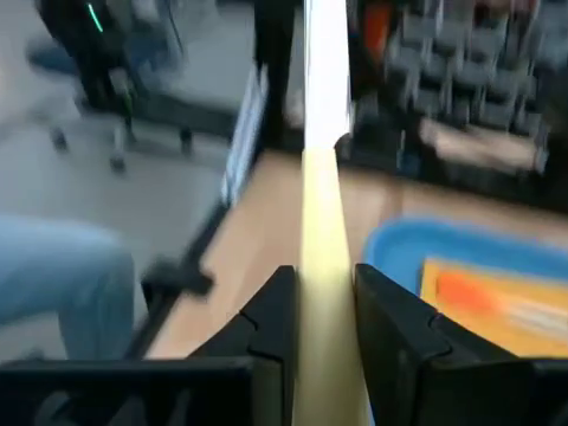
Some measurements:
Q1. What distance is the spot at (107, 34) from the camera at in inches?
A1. about 19 inches

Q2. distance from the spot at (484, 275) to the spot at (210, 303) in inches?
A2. about 10 inches

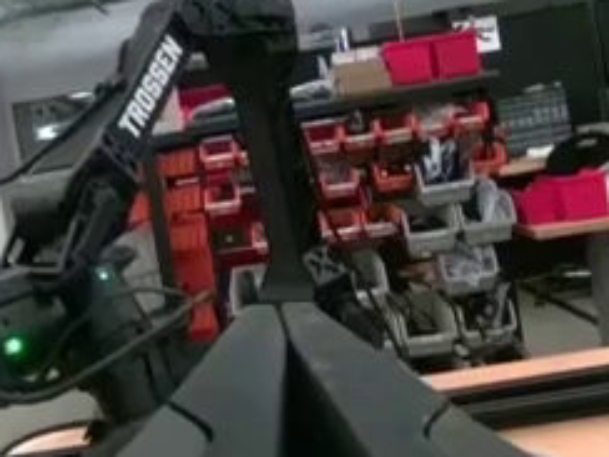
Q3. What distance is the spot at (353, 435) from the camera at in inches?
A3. about 3 inches

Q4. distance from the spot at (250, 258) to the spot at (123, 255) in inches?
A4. about 87 inches

